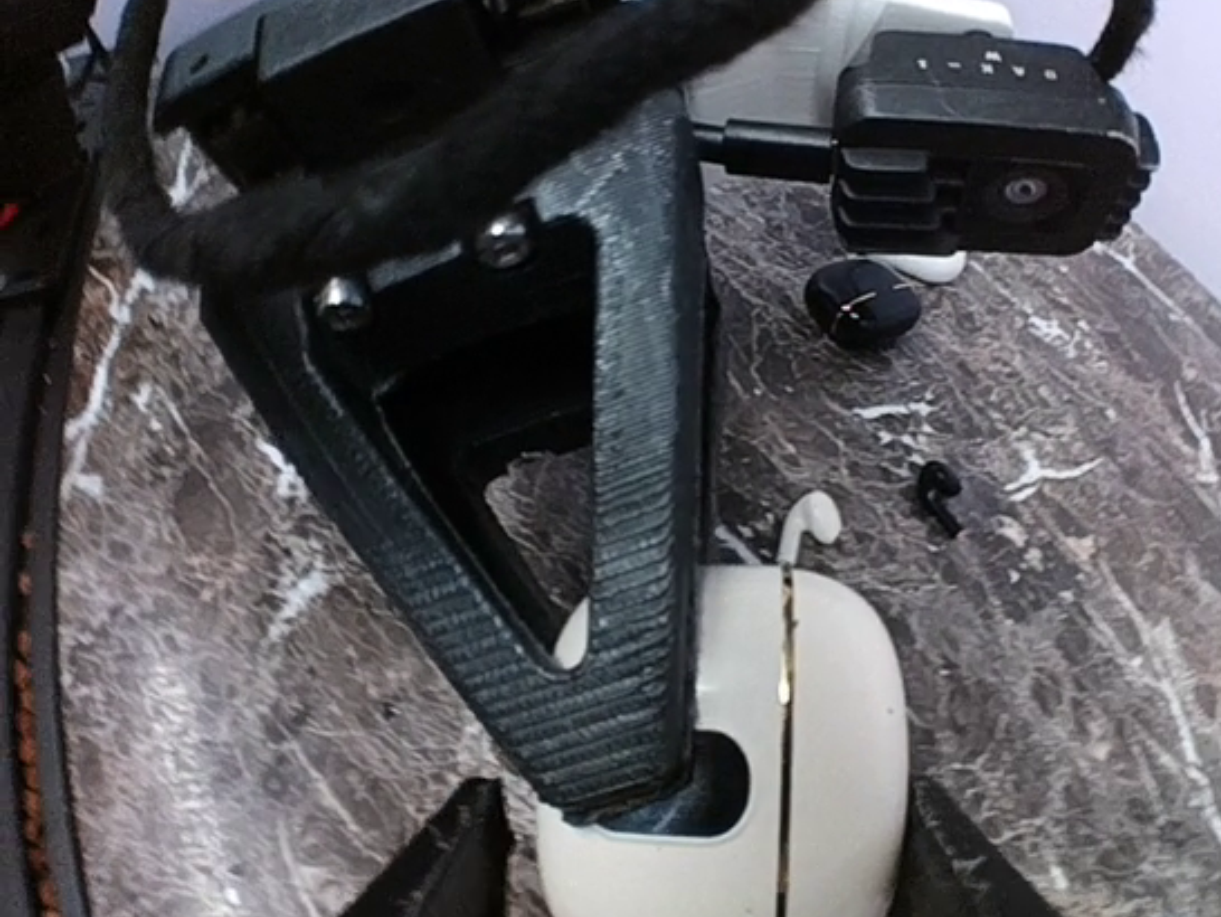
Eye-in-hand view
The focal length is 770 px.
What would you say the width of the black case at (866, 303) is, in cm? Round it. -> 5 centimeters
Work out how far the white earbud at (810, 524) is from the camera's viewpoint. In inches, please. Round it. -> 10 inches
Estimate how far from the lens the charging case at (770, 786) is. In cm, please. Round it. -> 8 centimeters
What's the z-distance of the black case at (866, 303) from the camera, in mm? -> 325 millimeters
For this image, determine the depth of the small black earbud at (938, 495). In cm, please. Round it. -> 28 centimeters
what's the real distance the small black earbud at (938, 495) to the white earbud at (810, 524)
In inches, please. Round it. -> 2 inches
